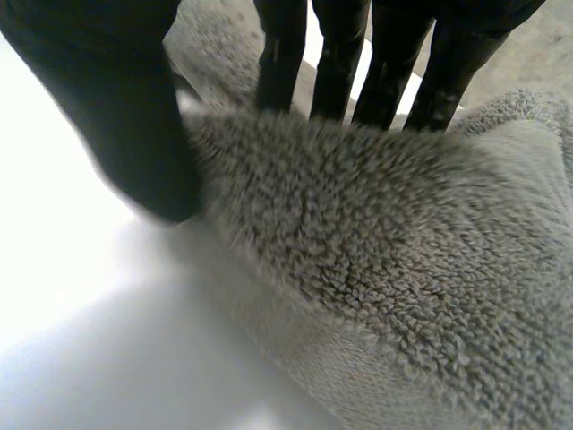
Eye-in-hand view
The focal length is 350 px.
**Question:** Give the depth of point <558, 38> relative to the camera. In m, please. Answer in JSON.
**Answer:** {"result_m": 0.534}

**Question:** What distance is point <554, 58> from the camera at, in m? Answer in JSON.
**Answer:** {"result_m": 0.542}

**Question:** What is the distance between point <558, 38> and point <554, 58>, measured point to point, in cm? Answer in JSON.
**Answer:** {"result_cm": 2.8}

